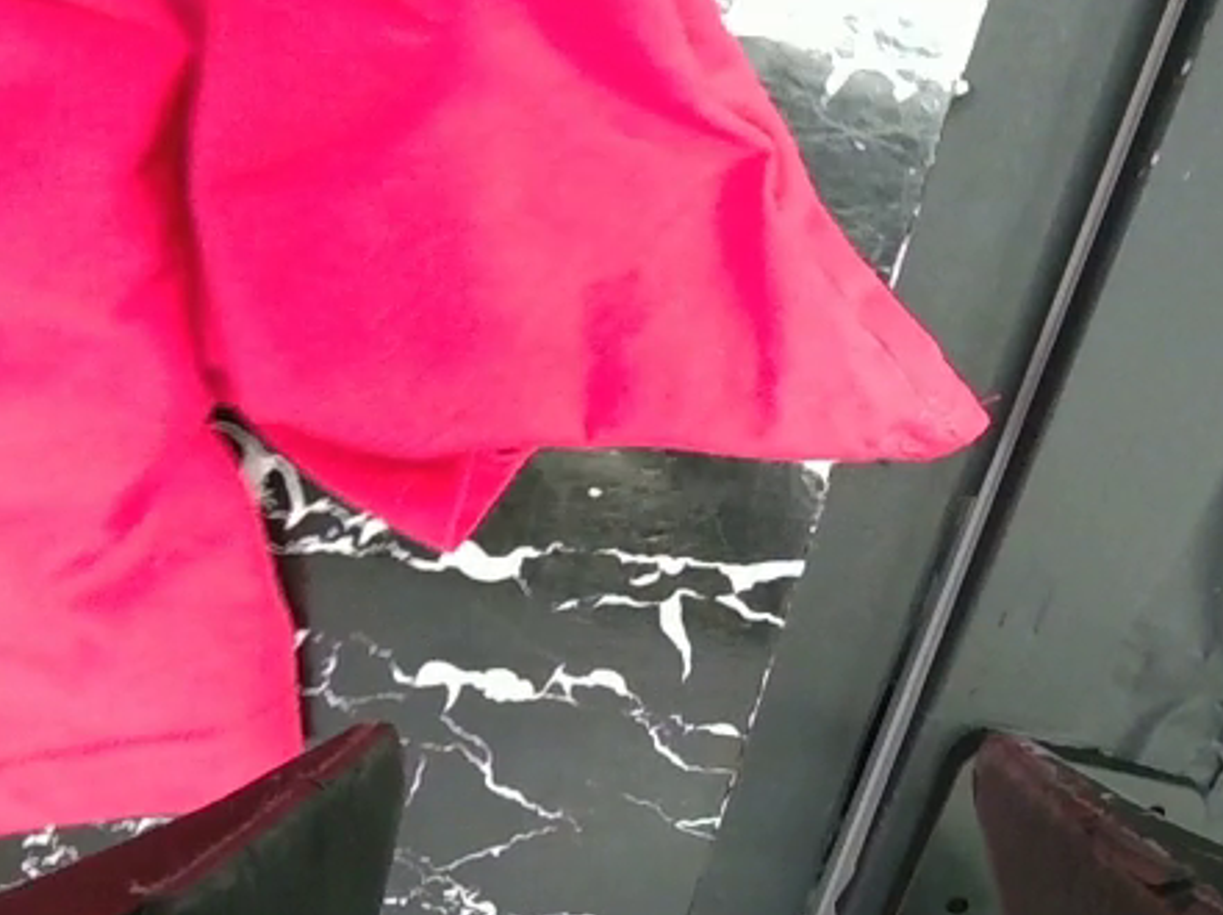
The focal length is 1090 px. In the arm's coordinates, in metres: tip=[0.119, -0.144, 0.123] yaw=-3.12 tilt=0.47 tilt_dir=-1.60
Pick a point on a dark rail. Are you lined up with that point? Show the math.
Dark rail: pixel (1035, 386)
Where the gripper would land: (683, 506)
Error right in the picture ≈ 0.081 m
Error up in the picture ≈ 0.028 m
Picture right, in the arm's axes = (cos(yaw), sin(yaw)) = (cos(-3.12), sin(-3.12)) = (-1.000, -0.022)
Picture up, in the arm's axes = (-sin(yaw), cos(yaw)) = (0.022, -1.000)
Move = error right * picture right + error up * picture up = 0.081 * (-1.000, -0.022) + 0.028 * (0.022, -1.000) = (-0.080, -0.030) m
Target = tip + move = (0.119, -0.144) + (-0.080, -0.030) = (0.039, -0.174) m
Distance to move = sqrt((-0.080)^2 + (-0.030)^2) = 0.085 m
Lined up (within 0.02 m)? 0.085 >= 0.02, so no
